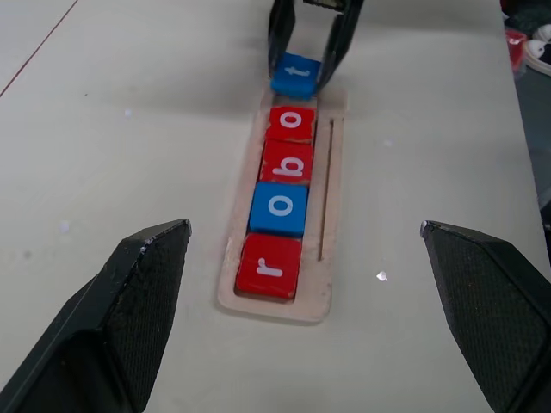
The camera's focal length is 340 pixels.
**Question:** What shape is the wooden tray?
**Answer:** Long rectangle with rounded corners

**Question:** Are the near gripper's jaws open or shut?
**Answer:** Open

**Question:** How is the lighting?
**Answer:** Soft and slightly dim

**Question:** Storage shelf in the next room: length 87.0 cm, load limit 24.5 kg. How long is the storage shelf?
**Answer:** 87.0 cm

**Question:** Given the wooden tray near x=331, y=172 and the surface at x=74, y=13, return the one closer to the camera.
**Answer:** wooden tray near x=331, y=172

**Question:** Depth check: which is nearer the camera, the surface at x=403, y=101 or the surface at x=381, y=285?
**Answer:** surface at x=381, y=285

